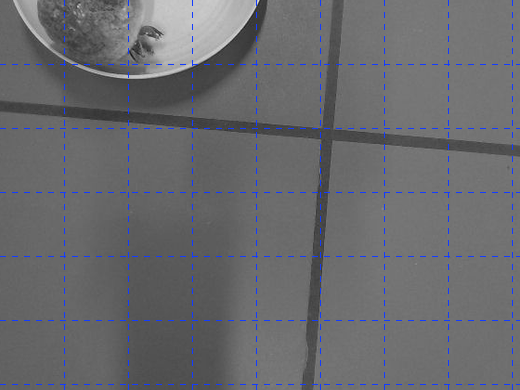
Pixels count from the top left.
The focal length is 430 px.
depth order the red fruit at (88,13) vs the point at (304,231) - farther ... The point at (304,231).
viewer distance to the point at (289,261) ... 15.0 in.
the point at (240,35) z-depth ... 15.4 in.
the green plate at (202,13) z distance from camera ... 15.2 in.
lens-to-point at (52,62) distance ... 15.5 in.
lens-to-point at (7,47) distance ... 15.5 in.
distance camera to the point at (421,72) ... 15.3 in.
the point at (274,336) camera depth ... 14.9 in.
